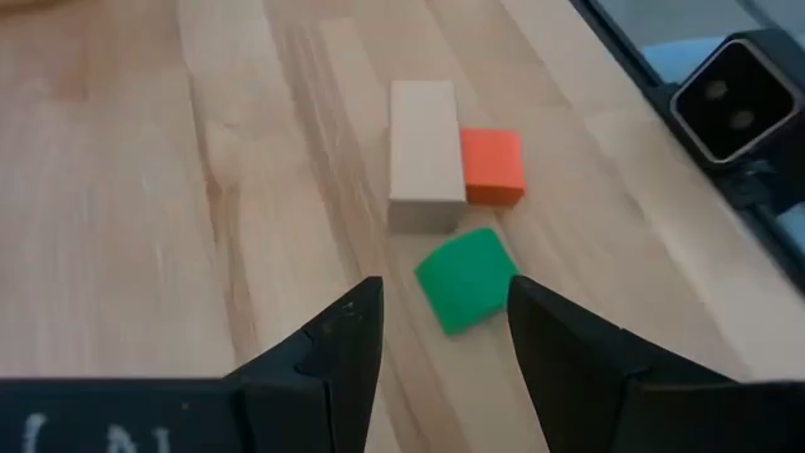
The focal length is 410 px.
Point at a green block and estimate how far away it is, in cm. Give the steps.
Location: (468, 269)
Edges: (429, 301), (508, 257)
Span in pixels = sqrt((508 - 429)^2 + (301 - 257)^2) = 90 px
Real span: about 3.4 cm
Depth = focal length * real span / span in pixels = 410 * 3.4 / 90 = 15.5 cm
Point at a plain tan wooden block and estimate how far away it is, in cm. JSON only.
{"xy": [425, 195], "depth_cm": 14.8}
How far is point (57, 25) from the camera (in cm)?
21.5
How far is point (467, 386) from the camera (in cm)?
14.8
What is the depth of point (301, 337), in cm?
7.1
